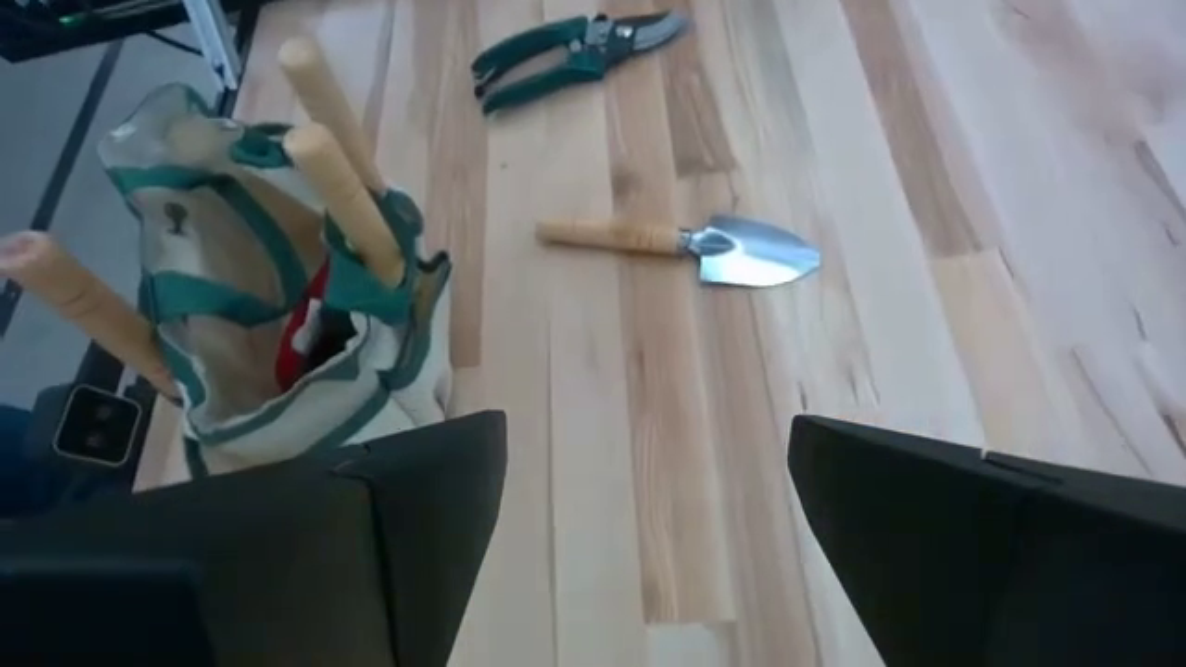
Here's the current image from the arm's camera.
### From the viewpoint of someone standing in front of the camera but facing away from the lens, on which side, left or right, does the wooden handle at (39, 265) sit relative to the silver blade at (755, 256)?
left

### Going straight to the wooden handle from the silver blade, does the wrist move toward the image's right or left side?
left

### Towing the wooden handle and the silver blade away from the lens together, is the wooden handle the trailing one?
yes

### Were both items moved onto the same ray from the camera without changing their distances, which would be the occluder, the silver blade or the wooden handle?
the wooden handle

